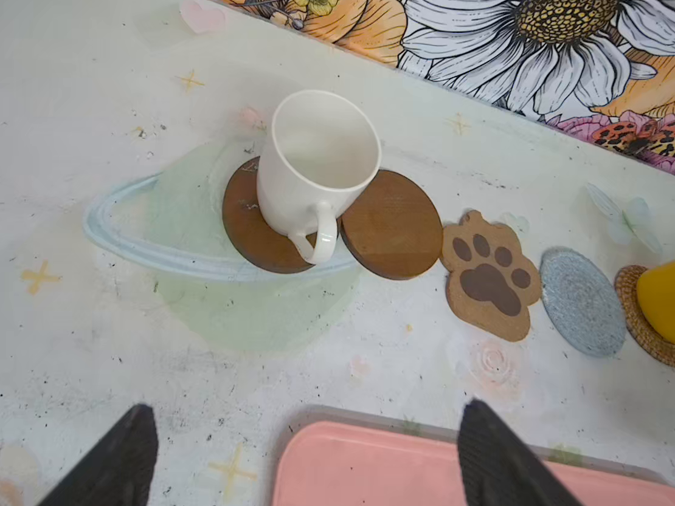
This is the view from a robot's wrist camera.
Can the hand, opened 200 mm, get around the paw-shaped coaster seen at (493, 283)? Return a boolean.
=> True
Find the distance between the rattan coaster seen at (672, 354) and the camera.
=> About 442 mm
